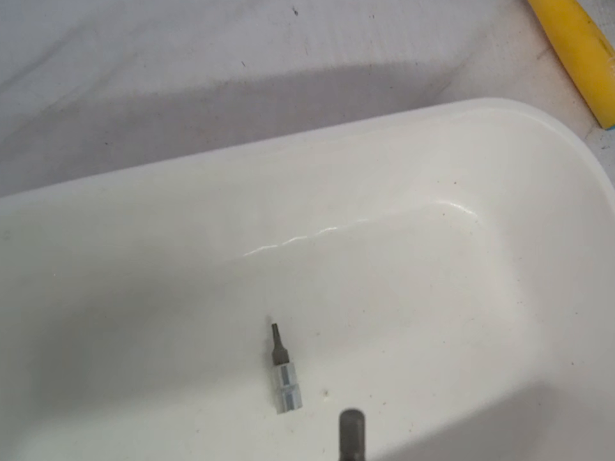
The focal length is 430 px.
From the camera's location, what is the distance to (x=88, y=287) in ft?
0.57

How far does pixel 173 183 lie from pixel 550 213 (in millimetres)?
156

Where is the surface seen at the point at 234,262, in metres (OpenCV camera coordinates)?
(-0.031, 0.014, 0.191)

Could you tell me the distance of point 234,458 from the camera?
6.75 inches

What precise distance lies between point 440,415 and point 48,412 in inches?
6.25

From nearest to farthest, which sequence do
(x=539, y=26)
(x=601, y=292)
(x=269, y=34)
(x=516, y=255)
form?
(x=601, y=292), (x=516, y=255), (x=269, y=34), (x=539, y=26)

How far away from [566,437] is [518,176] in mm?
118

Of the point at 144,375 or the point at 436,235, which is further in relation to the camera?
the point at 436,235

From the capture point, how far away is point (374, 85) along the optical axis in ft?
0.76

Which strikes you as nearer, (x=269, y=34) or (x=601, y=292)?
(x=601, y=292)

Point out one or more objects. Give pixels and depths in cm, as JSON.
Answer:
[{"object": "white storage box", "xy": [584, 295], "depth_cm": 17.6}]

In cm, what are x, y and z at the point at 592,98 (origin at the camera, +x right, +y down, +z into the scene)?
(16.8, -7.2, 24.2)

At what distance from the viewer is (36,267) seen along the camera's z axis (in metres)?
0.15

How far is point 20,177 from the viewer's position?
0.19m

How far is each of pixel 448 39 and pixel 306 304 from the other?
0.17 metres

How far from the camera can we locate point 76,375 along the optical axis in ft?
0.56

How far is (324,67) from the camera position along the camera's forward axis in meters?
0.23

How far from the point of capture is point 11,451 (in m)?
0.15
